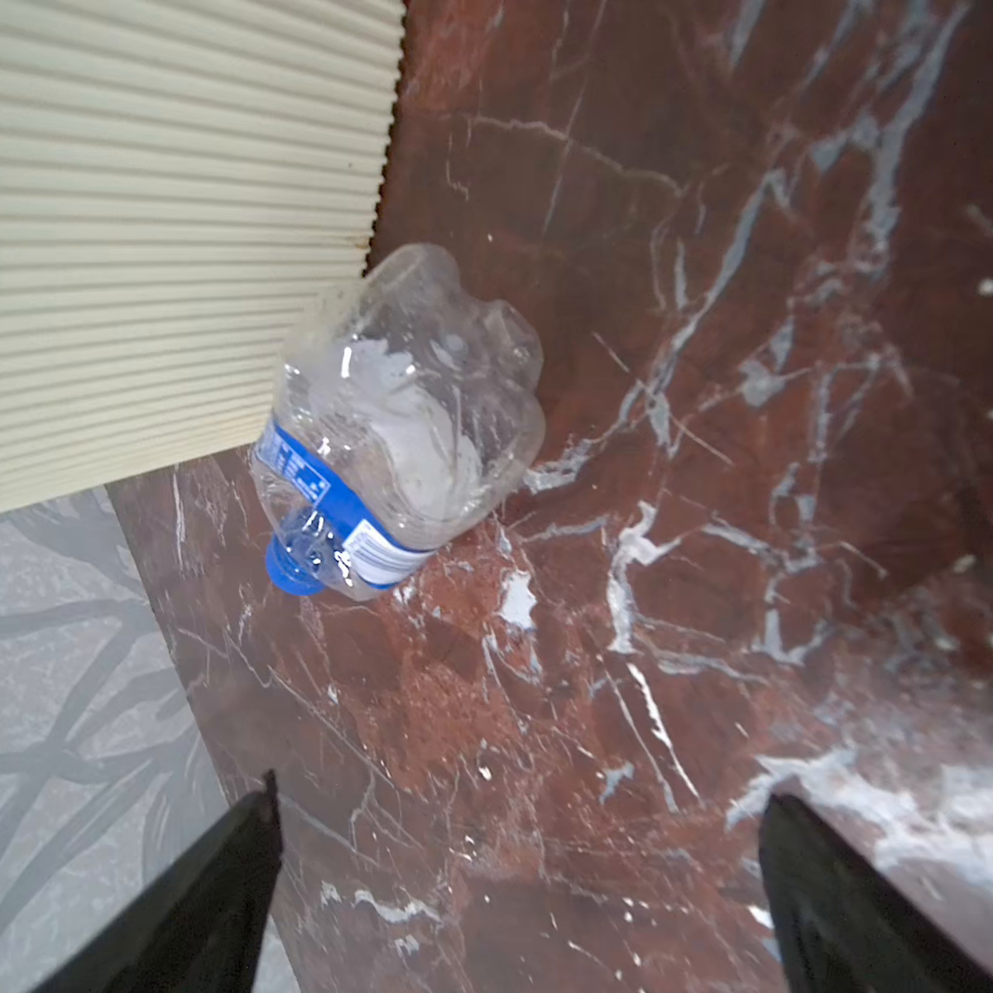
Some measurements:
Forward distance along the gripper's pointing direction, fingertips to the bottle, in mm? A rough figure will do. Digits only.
58
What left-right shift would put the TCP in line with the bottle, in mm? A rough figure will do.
left by 23
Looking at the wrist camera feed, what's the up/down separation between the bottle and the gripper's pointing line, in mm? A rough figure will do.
up by 43
